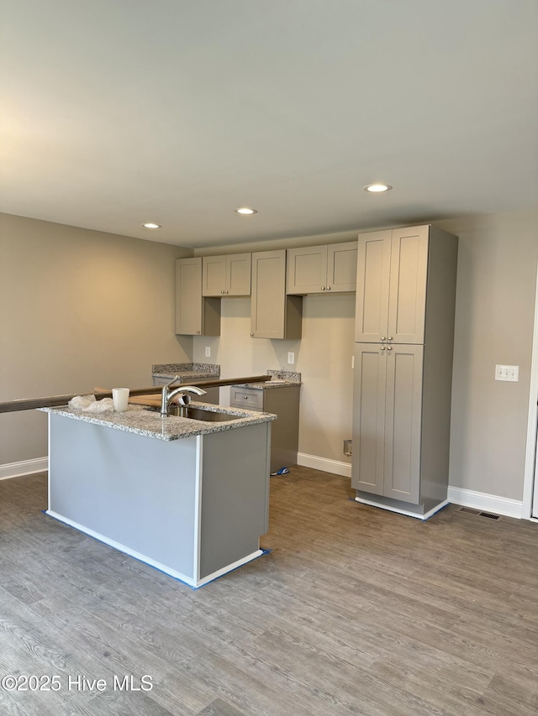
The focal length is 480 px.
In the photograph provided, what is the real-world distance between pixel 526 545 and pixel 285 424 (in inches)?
92.8

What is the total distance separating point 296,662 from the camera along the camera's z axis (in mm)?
2072

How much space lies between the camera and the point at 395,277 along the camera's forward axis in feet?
12.3

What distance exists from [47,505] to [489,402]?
142 inches

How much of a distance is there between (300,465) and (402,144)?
3.50 m

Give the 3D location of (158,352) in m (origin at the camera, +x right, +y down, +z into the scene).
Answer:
(-1.30, -0.07, 5.71)

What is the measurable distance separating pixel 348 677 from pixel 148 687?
0.80m

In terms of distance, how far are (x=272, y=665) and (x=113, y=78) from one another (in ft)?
8.09

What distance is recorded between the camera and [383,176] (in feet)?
9.65

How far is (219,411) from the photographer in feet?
10.8

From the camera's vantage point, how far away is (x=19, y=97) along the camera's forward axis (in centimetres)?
207

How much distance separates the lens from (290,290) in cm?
481

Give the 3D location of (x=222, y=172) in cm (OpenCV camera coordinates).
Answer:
(-29, -114, 296)

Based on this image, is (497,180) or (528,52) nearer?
(528,52)

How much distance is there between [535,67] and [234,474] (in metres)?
2.37

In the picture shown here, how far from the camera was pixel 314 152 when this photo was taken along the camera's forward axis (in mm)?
2578

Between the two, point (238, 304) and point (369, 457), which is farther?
point (238, 304)

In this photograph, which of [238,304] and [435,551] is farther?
[238,304]

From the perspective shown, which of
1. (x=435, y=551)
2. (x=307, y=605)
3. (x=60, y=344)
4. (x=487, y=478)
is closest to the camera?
(x=307, y=605)

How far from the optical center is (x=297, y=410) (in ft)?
16.7

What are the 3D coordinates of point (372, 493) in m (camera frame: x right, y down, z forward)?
(0.85, 1.11, 3.96)

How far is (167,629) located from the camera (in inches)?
89.6

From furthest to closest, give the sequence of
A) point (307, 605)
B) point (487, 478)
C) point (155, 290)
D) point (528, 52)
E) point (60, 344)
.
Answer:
point (155, 290), point (60, 344), point (487, 478), point (307, 605), point (528, 52)
